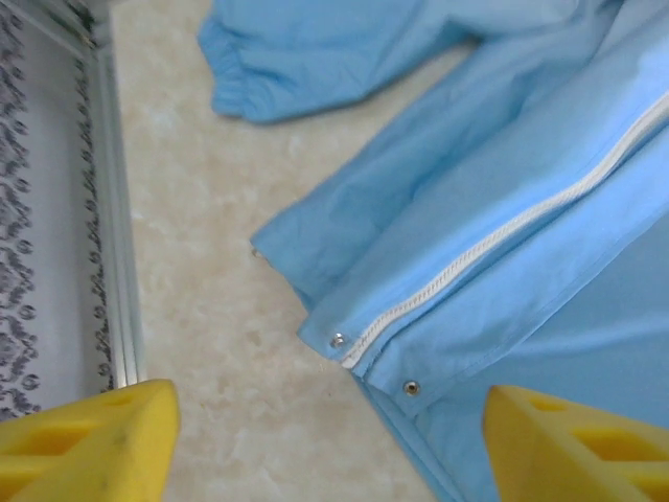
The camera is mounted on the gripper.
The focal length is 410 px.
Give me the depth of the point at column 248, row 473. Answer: 328 mm
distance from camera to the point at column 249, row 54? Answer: 349 mm
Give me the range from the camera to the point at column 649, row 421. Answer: 246 mm
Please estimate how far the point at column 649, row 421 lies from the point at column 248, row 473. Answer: 281 mm
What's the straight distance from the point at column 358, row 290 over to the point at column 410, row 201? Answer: 77 mm
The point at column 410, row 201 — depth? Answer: 288 mm
